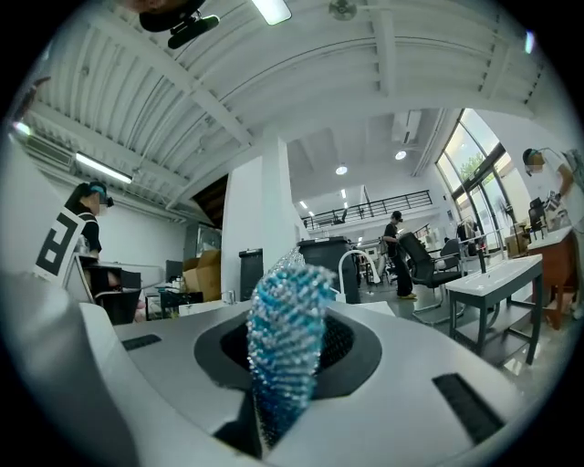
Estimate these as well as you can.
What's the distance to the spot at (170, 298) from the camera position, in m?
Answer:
1.038 meters
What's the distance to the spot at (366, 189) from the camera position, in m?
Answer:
5.732 meters
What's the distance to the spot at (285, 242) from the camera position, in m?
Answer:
1.085 meters
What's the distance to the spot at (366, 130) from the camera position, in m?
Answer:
3.971 meters
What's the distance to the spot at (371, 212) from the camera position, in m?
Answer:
5.570 meters
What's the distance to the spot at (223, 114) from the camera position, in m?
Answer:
1.236 meters
